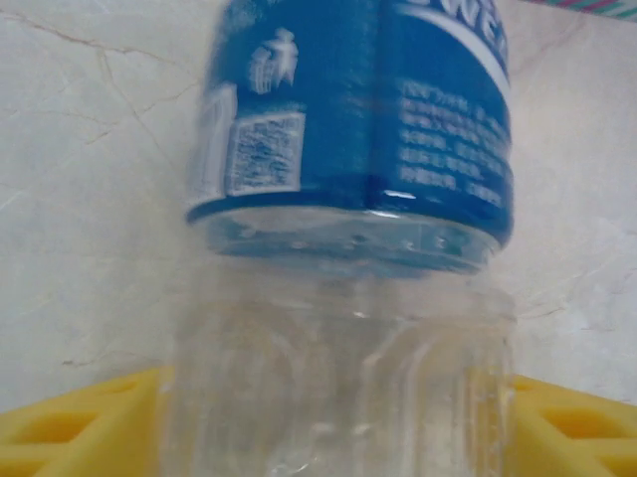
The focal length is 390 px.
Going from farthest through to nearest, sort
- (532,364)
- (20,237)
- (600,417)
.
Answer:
(532,364) → (20,237) → (600,417)

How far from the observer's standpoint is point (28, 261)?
9.9 centimetres

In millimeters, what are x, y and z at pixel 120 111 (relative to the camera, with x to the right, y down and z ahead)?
(-55, -37, 112)

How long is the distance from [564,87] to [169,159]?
0.14 m

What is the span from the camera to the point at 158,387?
0.271 feet

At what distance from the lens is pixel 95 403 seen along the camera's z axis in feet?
0.23

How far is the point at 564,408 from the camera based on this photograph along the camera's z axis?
7.0cm

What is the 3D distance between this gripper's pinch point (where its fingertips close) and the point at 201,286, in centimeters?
4.0

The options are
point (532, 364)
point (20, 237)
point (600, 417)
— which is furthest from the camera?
point (532, 364)

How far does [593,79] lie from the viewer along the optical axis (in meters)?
0.15

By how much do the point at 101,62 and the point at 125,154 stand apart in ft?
0.10

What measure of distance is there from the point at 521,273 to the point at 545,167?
41 mm

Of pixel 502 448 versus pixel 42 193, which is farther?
pixel 42 193

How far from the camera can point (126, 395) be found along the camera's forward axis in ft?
0.24

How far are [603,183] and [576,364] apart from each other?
0.215 feet

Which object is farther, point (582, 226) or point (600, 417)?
point (582, 226)

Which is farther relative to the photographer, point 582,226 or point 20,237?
point 582,226

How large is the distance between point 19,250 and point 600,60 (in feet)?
0.68

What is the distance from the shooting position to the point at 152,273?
0.10 meters

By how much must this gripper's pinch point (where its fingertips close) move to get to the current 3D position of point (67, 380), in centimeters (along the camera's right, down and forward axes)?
(-6.2, 0.0, 0.3)

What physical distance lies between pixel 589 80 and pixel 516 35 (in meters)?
0.03

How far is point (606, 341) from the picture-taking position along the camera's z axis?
5.00 inches

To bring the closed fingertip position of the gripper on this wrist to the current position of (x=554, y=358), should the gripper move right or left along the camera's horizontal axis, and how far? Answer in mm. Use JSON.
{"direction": "right", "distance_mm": 76}

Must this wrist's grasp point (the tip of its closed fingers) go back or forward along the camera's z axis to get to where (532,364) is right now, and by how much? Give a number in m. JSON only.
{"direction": "forward", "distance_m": 0.028}

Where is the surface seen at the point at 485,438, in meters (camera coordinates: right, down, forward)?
(0.035, 0.040, 0.078)

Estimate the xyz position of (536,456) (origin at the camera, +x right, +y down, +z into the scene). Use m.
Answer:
(0.036, 0.035, 0.062)

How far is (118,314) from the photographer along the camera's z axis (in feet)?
0.33
